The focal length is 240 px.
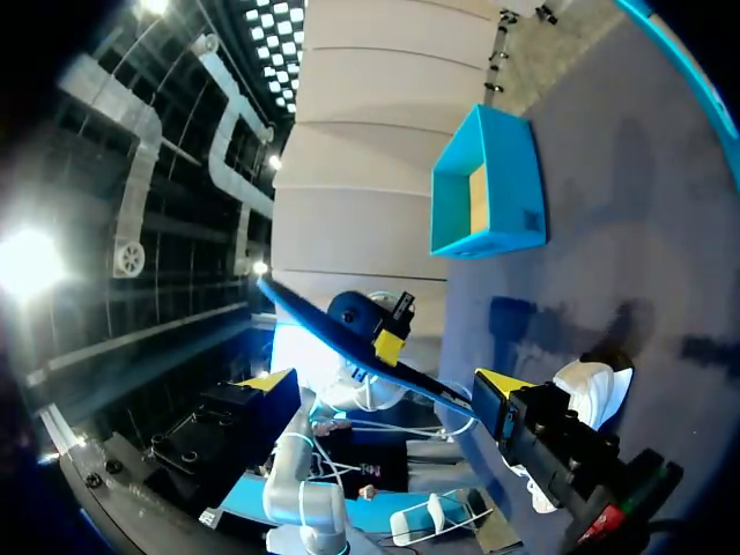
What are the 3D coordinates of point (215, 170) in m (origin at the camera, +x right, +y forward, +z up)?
(-3.293, 3.453, 2.192)

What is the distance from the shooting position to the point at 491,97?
1.71m

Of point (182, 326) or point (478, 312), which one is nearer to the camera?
point (478, 312)

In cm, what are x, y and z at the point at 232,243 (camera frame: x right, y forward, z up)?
(-352.6, 473.5, 94.1)

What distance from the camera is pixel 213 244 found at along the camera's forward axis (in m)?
4.07

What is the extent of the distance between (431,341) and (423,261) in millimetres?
776

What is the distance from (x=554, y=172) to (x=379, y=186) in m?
1.56

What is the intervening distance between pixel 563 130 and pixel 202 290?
545.6 centimetres

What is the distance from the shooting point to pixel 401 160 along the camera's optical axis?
1.85 meters

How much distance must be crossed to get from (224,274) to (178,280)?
1.40 m

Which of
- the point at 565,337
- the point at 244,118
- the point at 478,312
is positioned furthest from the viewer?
the point at 244,118

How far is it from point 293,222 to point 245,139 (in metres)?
4.21

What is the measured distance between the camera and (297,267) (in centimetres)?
191.6

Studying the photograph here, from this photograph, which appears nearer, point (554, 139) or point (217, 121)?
point (554, 139)

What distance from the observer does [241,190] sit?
14.640ft

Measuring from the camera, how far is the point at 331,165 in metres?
1.76

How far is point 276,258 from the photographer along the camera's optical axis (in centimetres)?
187.8

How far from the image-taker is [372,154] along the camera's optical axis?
71.98 inches

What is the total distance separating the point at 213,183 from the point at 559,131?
5.29 m

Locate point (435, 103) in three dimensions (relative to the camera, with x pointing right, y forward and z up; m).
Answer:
(0.451, 1.778, 1.684)

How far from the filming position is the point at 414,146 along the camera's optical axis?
189.1cm

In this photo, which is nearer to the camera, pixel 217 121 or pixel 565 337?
pixel 565 337

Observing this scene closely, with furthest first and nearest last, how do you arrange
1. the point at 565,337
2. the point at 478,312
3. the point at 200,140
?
1. the point at 200,140
2. the point at 478,312
3. the point at 565,337
